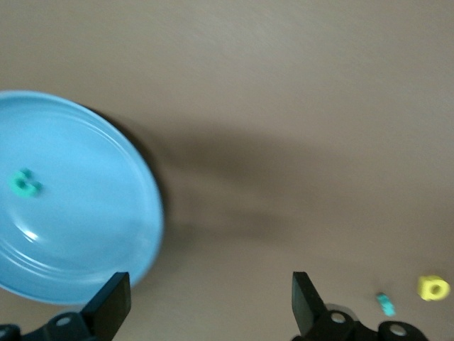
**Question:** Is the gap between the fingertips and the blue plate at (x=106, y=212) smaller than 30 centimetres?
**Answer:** yes

